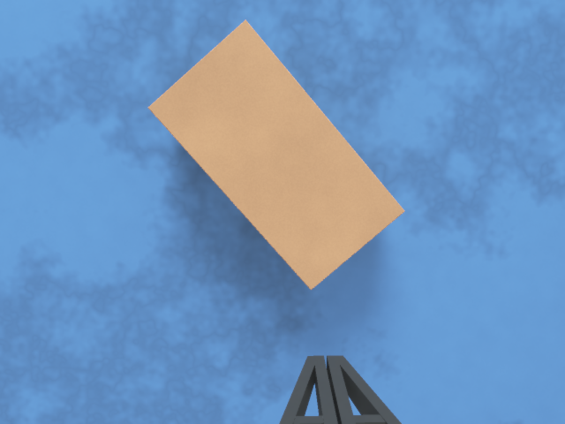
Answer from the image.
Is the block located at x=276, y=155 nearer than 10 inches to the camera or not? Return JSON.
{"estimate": true}
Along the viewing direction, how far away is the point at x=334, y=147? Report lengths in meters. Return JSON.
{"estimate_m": 0.215}
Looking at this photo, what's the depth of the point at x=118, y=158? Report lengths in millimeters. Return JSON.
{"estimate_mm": 267}
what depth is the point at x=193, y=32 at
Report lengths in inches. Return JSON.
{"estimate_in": 10.1}
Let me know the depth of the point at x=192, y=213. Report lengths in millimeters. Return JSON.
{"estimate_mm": 271}
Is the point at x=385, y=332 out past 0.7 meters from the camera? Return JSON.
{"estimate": false}
